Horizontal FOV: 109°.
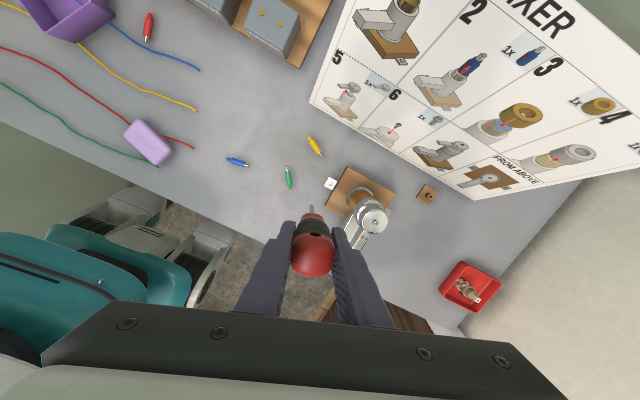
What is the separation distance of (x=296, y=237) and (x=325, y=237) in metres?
0.02

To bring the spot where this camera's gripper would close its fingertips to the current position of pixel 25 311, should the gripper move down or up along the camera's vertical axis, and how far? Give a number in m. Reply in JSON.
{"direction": "down", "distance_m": 0.110}

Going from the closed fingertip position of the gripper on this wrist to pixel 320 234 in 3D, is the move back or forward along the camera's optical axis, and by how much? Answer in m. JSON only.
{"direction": "back", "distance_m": 0.036}

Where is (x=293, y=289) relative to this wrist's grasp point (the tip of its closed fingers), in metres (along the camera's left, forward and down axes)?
(0.174, 1.356, 0.577)

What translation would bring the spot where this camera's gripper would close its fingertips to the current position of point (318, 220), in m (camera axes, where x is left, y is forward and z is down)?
(-0.005, 0.005, -0.014)

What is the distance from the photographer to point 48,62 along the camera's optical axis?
41.9cm

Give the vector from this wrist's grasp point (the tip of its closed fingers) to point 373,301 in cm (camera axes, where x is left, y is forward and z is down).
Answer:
(-3.1, -10.1, 1.4)

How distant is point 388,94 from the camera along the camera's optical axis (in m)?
0.35

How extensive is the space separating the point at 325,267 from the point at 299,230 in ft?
0.12

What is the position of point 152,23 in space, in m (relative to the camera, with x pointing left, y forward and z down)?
(0.295, 0.403, -0.311)

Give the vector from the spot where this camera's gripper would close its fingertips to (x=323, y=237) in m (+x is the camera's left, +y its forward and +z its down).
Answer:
(-0.009, -0.041, -0.006)

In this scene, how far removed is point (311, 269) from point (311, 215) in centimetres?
8.9

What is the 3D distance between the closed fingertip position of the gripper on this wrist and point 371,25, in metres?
0.26

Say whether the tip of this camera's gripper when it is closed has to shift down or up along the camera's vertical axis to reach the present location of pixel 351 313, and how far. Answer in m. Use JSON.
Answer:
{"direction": "down", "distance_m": 0.018}

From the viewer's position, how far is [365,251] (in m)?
0.55

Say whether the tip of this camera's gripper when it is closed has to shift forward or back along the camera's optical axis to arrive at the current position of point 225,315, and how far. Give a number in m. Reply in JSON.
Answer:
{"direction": "back", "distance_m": 0.136}

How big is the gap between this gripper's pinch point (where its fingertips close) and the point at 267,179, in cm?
31.4

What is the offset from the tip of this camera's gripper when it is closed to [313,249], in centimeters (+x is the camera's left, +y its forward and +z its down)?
(-0.2, -5.0, 0.1)

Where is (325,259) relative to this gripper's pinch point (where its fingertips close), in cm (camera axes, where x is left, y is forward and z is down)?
(-1.1, -4.8, 0.8)

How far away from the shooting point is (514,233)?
545 mm
